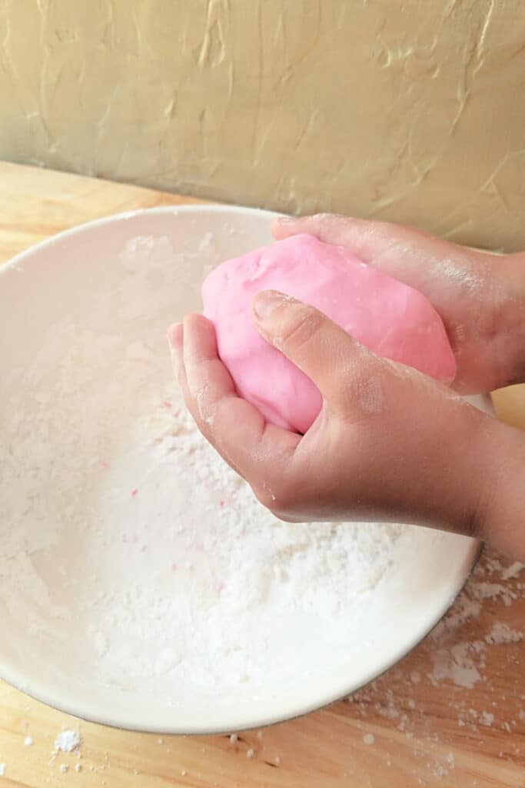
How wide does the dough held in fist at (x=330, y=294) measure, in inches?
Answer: 4.1
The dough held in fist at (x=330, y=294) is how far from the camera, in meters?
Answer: 0.455
